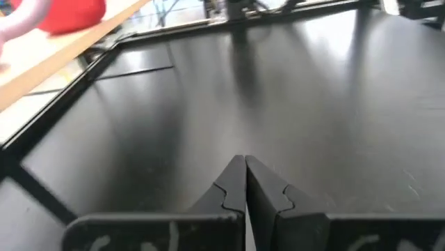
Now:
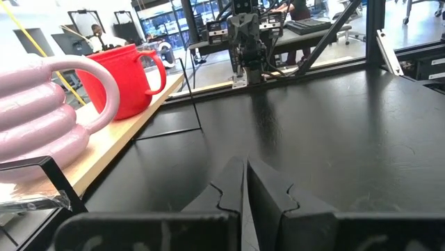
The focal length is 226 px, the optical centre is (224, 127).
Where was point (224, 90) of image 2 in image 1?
[200, 26]
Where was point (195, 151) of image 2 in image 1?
[167, 91]
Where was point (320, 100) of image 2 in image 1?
[309, 38]
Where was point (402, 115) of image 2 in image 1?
[399, 54]
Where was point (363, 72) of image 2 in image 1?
[354, 11]
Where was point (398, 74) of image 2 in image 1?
[391, 13]
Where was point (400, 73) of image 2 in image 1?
[395, 13]
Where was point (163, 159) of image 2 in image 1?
[128, 99]
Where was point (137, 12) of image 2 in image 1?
out of view
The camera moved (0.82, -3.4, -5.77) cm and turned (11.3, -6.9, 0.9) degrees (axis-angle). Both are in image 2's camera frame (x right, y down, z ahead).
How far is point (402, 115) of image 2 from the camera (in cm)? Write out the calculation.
Same point in image 1: (399, 54)
Lens distortion: small
With the camera's turn undone = (399, 54) rotated by (-11.3, 6.9, -0.9) degrees = (436, 93)
Parallax in x = 436 − 402 = 34 px
Pixels from centre = 436 − 224 = 212 px
Depth = (focal length × move right − pixels from centre × move ahead) ÷ parallax = (226 × 0.82 − 212 × (-5.77)) ÷ 34 = (185.32 − (-1223.24)) ÷ 34 = 1408.56 ÷ 34 = 41.4 cm
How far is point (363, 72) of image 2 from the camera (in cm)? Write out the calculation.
Same point in image 1: (354, 11)
Lens distortion: small
With the camera's turn undone = (354, 11) rotated by (-11.3, 6.9, -0.9) degrees = (379, 54)
Parallax in y = 54 − 72 = -18 px
Pixels from centre = 54 − 127 = -73 px
Depth = (focal length × move down − pixels from centre × move ahead) ÷ parallax = (226 × (-3.4) − (-73) × (-5.77)) ÷ (-18) = (-768.4 − 421.21) ÷ (-18) = -1189.61 ÷ (-18) = 66.1 cm
